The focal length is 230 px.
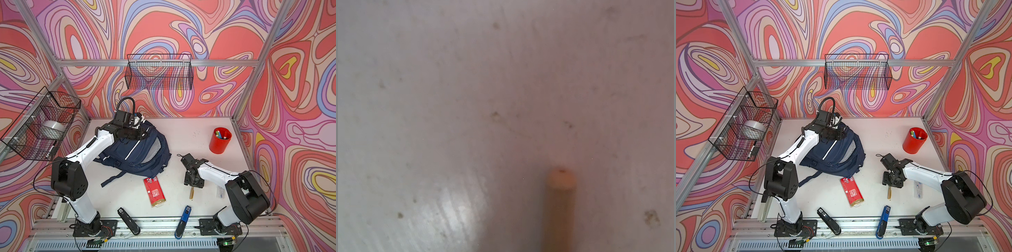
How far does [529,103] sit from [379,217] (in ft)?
0.216

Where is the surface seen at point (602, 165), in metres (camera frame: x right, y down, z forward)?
(0.032, 0.012, 0.071)

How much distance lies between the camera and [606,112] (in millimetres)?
68

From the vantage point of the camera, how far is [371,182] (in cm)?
8.6

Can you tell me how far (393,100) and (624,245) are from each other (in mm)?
89

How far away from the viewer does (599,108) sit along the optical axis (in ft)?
0.222

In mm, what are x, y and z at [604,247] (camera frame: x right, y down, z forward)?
(36, 41, 76)

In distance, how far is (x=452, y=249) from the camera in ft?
0.287

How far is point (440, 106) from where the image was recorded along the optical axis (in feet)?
0.249

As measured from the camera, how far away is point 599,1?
0.205 ft

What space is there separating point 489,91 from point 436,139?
0.023 m

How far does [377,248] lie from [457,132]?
0.055 metres

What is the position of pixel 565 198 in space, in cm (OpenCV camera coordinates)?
(2.0, 2.2, 7.2)

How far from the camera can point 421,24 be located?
0.235 feet

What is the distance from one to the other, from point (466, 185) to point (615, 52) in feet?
0.199

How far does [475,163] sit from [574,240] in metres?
0.043

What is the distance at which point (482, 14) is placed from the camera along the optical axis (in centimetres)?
6.8

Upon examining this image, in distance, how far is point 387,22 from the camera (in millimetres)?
73
